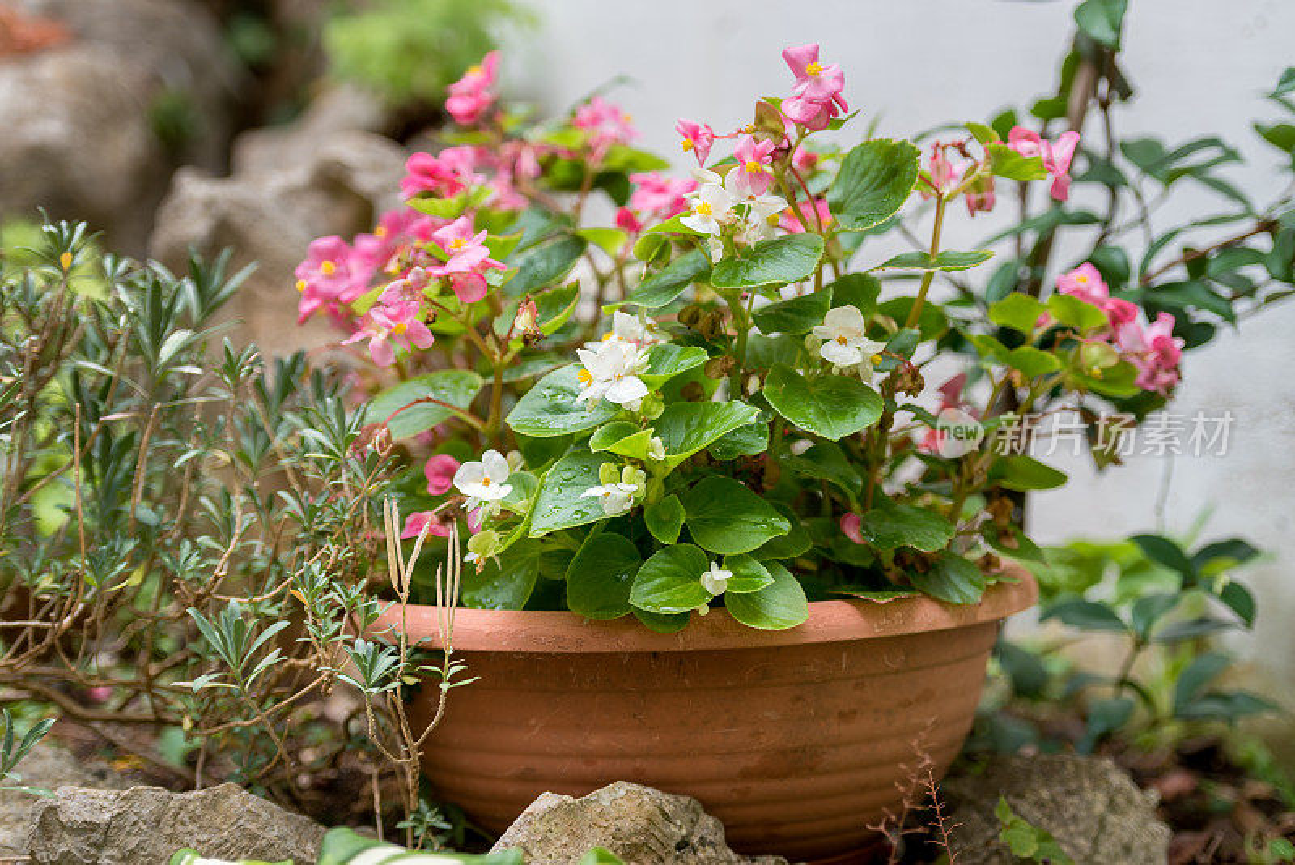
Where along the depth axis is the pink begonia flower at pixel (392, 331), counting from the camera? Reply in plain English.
The pink begonia flower at pixel (392, 331) lies at roughly 0.752 m from the camera.
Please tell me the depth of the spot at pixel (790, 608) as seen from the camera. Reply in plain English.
The camera's distance to the spot at pixel (790, 608) comes out to 0.698 m.
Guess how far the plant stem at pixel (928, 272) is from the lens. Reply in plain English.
Looking through the camera, the plant stem at pixel (928, 272) is about 0.783 m away.
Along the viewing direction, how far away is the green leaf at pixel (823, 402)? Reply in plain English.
The z-distance from the camera to the green leaf at pixel (823, 402) is 0.730 m.
